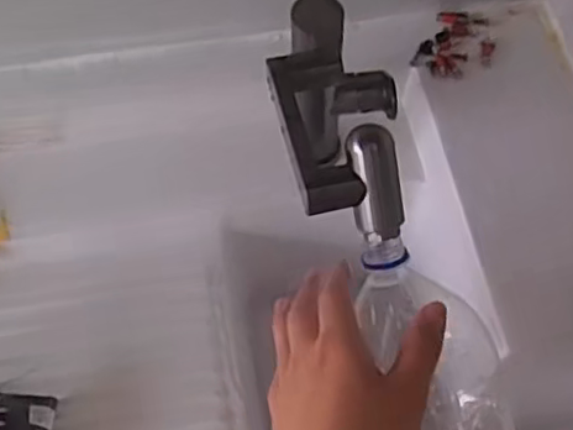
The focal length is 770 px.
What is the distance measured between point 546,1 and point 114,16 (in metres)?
0.389

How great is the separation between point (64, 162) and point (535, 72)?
1.386 ft

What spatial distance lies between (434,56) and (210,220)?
24.7cm

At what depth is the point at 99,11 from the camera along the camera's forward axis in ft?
2.249

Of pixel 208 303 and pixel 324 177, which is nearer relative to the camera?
pixel 324 177

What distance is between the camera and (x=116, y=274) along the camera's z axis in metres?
0.668

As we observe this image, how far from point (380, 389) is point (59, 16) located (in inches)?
17.80

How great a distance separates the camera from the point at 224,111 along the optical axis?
711 millimetres

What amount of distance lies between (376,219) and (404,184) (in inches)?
9.62

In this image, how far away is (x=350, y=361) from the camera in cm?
40.9

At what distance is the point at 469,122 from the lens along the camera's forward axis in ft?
2.138

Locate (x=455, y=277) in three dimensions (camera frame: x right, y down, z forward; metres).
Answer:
(0.139, 0.052, 0.629)

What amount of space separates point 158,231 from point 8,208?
0.425 ft

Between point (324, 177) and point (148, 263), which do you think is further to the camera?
point (148, 263)

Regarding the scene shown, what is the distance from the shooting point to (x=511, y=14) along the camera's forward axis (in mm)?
710

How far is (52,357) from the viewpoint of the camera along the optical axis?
2.063 ft

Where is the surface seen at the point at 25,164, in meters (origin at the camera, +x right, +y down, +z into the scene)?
(-0.226, -0.043, 0.688)

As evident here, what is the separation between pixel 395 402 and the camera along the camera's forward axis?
405 mm

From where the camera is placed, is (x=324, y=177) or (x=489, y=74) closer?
(x=324, y=177)

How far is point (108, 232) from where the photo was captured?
68.0 centimetres

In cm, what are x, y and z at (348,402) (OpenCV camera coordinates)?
(3.3, 9.8, 39.8)
